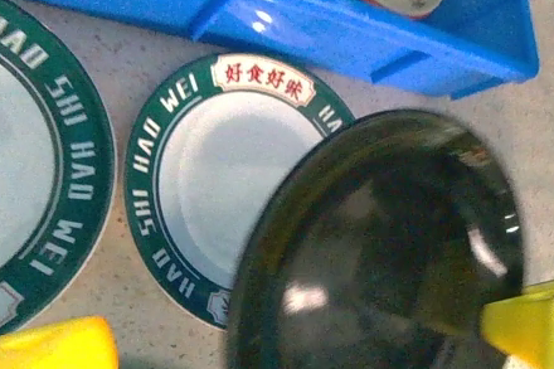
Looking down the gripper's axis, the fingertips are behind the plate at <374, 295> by 3.6 inches.
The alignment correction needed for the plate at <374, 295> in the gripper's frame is 0.3 inches right and 2.7 inches down.
